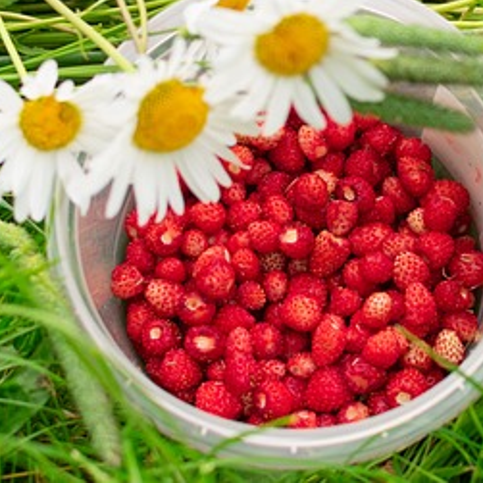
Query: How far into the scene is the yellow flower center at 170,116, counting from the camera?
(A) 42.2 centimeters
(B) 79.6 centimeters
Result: A
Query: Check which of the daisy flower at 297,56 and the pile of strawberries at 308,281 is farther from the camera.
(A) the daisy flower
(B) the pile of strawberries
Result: B
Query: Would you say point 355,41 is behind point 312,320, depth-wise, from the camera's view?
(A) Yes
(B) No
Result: B
